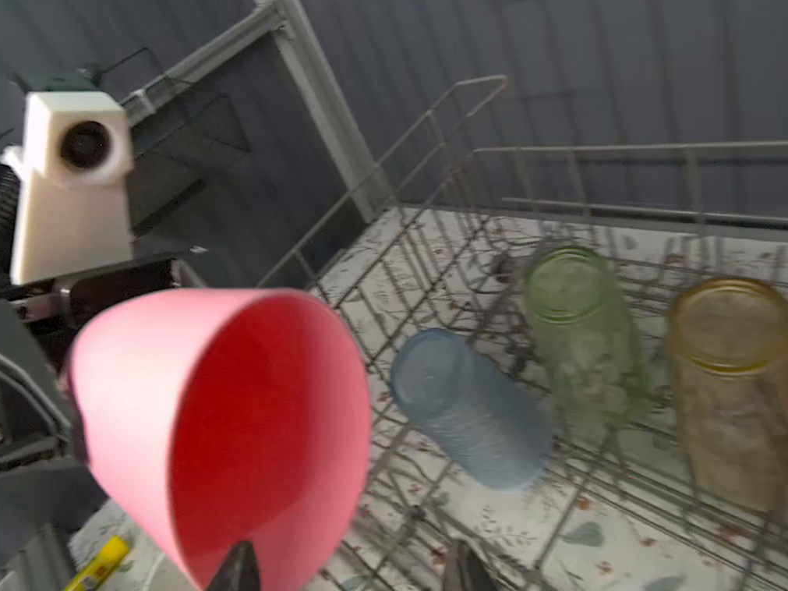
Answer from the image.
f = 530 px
At a constant speed, which of the pink cup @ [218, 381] or the blue tumbler would the camera reach sooner if heading straight for it? Answer: the pink cup
Between the pink cup and the image centre, which has the smaller pixel x-coordinate, the centre or the object? Answer: the object
If the blue tumbler were picked up and set down right beside the pink cup, would it have moved mostly away from the camera or toward the camera? Answer: toward the camera
If this photo were flipped left-to-right, would the blue tumbler appear to the right or left of the pink cup? Answer: left
